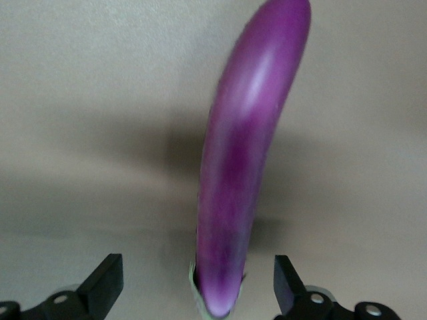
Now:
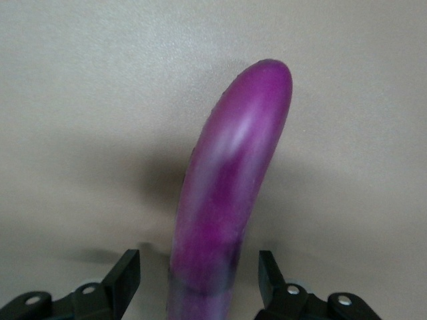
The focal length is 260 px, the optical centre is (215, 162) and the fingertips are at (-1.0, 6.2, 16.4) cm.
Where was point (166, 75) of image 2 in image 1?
[174, 23]
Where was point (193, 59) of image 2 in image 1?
[202, 2]
